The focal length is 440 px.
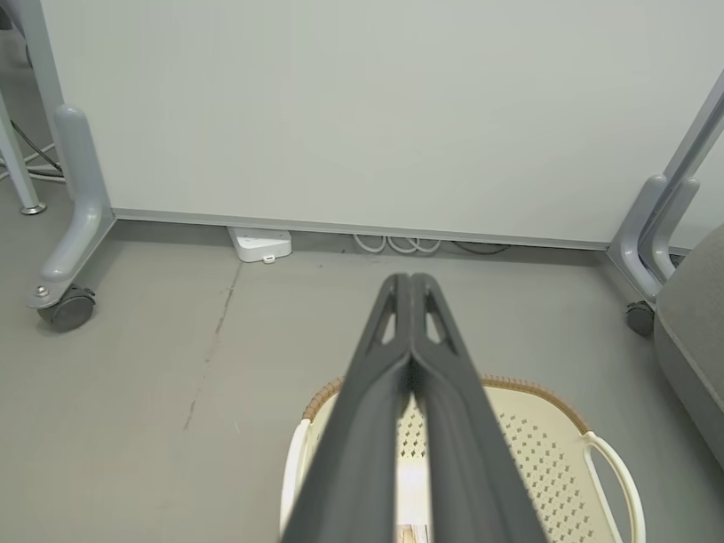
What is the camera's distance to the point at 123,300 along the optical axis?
69.4 cm

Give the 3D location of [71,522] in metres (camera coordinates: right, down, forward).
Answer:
(-0.286, 0.248, 0.466)

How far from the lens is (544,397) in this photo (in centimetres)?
44.7

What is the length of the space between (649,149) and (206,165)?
2.393 feet

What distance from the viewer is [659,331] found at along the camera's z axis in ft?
2.017

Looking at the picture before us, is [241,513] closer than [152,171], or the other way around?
[241,513]

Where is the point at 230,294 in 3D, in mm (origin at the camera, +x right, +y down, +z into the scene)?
(-206, 36, 724)

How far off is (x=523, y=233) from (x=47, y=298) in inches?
29.13

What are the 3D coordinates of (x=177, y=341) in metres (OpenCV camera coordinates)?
(-0.255, 0.097, 0.648)

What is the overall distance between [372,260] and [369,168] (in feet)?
0.646

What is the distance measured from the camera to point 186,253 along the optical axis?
2.582ft

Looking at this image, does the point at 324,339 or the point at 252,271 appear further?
the point at 252,271

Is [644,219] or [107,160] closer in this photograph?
[107,160]

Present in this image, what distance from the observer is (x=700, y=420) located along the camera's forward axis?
0.538 metres

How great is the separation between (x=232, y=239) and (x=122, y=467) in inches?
16.26

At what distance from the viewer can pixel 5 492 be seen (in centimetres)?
48.1

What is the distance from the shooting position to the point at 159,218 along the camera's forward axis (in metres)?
0.747

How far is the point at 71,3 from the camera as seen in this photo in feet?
1.773

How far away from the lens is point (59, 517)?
18.46 inches

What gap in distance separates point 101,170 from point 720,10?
0.935m

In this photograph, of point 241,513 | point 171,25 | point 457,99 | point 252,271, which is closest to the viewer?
point 241,513

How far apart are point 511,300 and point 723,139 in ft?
1.561

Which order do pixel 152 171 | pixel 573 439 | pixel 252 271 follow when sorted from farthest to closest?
1. pixel 252 271
2. pixel 152 171
3. pixel 573 439
